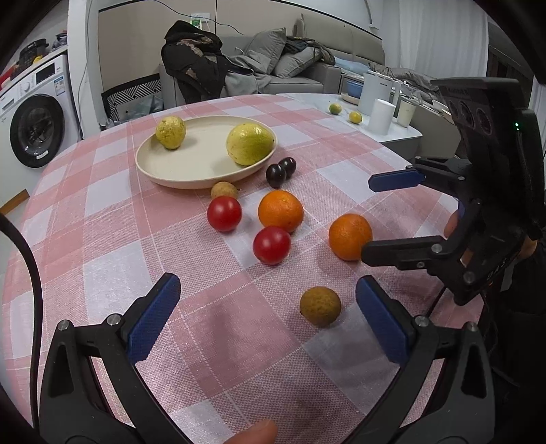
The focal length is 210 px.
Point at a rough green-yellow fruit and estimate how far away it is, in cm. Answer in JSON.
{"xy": [249, 142], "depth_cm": 26.2}
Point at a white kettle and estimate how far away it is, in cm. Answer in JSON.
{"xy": [378, 85], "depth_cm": 85.0}
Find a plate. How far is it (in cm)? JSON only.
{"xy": [201, 162], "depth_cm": 31.1}
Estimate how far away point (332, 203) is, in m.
0.267
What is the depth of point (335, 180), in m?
0.306
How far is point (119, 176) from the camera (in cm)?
28.7
